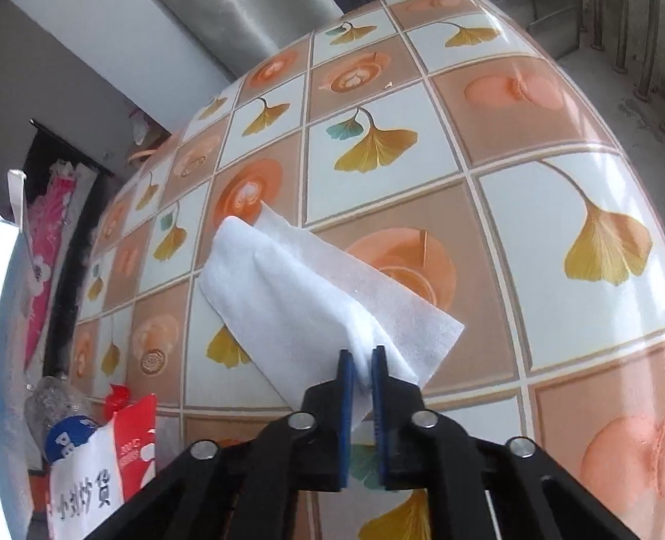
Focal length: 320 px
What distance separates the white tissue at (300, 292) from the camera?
approx. 14.8 cm
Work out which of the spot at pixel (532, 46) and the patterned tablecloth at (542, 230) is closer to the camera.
the patterned tablecloth at (542, 230)
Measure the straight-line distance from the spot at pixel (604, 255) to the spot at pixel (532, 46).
approx. 17.9 cm
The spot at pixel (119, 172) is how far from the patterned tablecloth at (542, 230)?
approx. 249.3 cm
